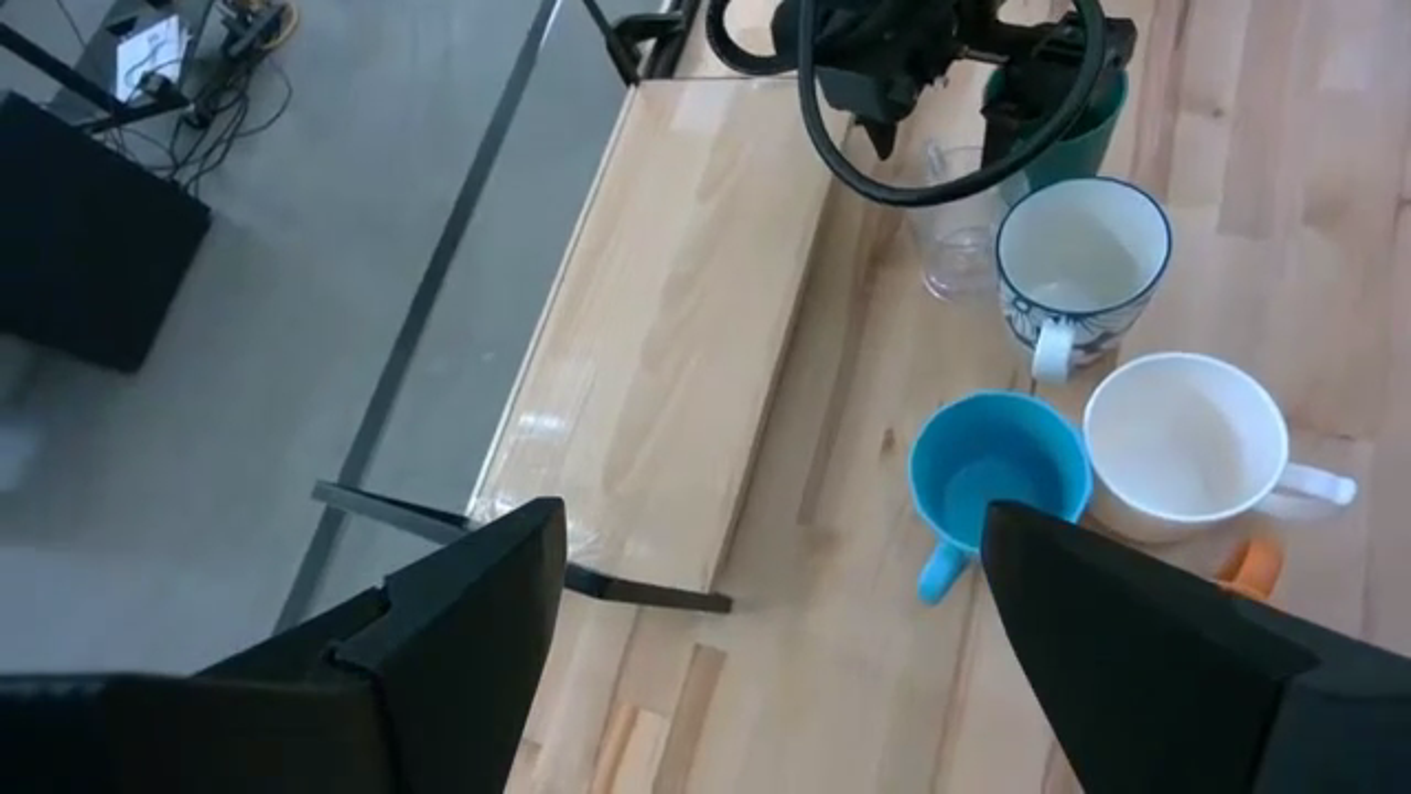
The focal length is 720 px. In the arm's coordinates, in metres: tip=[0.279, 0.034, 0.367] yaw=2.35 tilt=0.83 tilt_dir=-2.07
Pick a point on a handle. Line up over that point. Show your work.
Handle: pixel (949, 561)
Going straight down, the gripper lands at: (916, 680)
Error right in the picture ≈ 0.027 m
Error up in the picture ≈ 0.052 m
Picture right, in the arm's axes = (cos(yaw), sin(yaw)) = (cos(2.35), sin(2.35)) = (-0.703, 0.711)
Picture up, in the arm's axes = (-sin(yaw), cos(yaw)) = (-0.711, -0.703)
Move = error right × picture right + error up × picture up = 0.027 × (-0.703, 0.711) + 0.052 × (-0.711, -0.703) = (-0.056, -0.017) m
Target = tip + move = (0.279, 0.034) + (-0.056, -0.017) = (0.223, 0.017) m
Distance to move = √((-0.056)² + (-0.017)²) = 0.059 m
Already lined up (within 0.02 m)? 0.059 ≥ 0.02, so no
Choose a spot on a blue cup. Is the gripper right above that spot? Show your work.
Blue cup: pixel (997, 451)
Going straight down, the gripper lands at: (916, 680)
Error right in the picture ≈ 0.065 m
Error up in the picture ≈ 0.127 m
Picture right, in the arm's axes = (cos(yaw), sin(yaw)) = (cos(2.35), sin(2.35)) = (-0.703, 0.711)
Picture up, in the arm's axes = (-sin(yaw), cos(yaw)) = (-0.711, -0.703)
Move = error right × picture right + error up × picture up = 0.065 × (-0.703, 0.711) + 0.127 × (-0.711, -0.703) = (-0.136, -0.043) m
Target = tip + move = (0.279, 0.034) + (-0.136, -0.043) = (0.143, -0.009) m
Distance to move = √((-0.136)² + (-0.043)²) = 0.143 m
Lined up (within 0.02 m)? 0.143 ≥ 0.02, so no
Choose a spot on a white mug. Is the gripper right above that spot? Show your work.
White mug: pixel (1182, 420)
Going straight down, the gripper lands at: (916, 680)
Error right in the picture ≈ 0.150 m
Error up in the picture ≈ 0.113 m
Picture right, in the arm's axes = (cos(yaw), sin(yaw)) = (cos(2.35), sin(2.35)) = (-0.703, 0.711)
Picture up, in the arm's axes = (-sin(yaw), cos(yaw)) = (-0.711, -0.703)
Move = error right × picture right + error up × picture up = 0.150 × (-0.703, 0.711) + 0.113 × (-0.711, -0.703) = (-0.186, 0.027) m
Target = tip + move = (0.279, 0.034) + (-0.186, 0.027) = (0.093, 0.061) m
Distance to move = √((-0.186)² + 0.027²) = 0.188 m
Lined up (within 0.02 m)? 0.188 ≥ 0.02, so no
